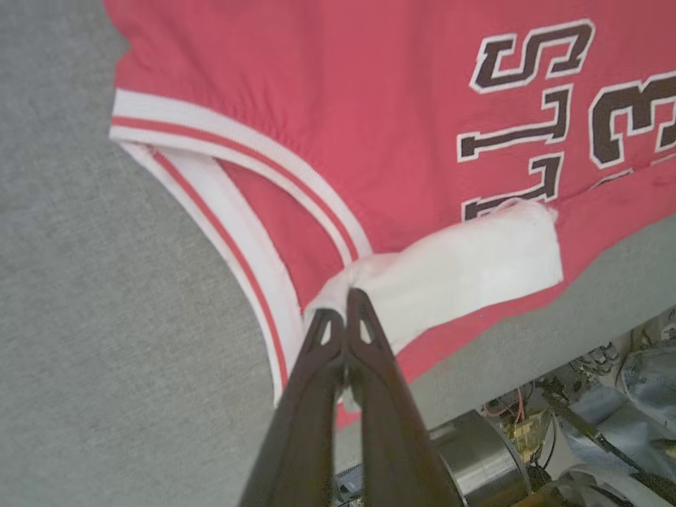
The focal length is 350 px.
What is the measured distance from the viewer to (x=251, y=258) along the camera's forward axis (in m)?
0.15

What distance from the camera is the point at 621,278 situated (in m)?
0.24

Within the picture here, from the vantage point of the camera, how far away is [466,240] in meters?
0.14

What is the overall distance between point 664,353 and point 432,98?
0.97 metres

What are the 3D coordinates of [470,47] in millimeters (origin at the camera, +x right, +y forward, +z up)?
(57, 149, 89)

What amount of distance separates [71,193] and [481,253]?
16.2 cm

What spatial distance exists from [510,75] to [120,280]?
0.20m

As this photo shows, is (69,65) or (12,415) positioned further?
(12,415)

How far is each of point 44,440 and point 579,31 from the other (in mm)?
326

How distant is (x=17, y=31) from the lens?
0.11 m

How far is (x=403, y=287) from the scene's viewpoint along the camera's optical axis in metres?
0.13

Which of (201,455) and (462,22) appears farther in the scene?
(201,455)

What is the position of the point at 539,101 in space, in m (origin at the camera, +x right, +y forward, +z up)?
(0.097, 0.165, 0.074)

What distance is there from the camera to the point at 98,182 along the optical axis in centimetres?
13.2

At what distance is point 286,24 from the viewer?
13.0 centimetres

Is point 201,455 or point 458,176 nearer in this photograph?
point 458,176

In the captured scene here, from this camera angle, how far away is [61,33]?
117mm

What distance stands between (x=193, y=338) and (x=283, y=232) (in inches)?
2.63

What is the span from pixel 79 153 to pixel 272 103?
74 mm

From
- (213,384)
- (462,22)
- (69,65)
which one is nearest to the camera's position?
(69,65)

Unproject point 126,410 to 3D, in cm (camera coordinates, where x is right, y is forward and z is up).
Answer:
(-10.5, 16.6, -7.8)

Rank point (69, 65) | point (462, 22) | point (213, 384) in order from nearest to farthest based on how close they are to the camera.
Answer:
point (69, 65), point (462, 22), point (213, 384)

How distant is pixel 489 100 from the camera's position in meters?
0.16
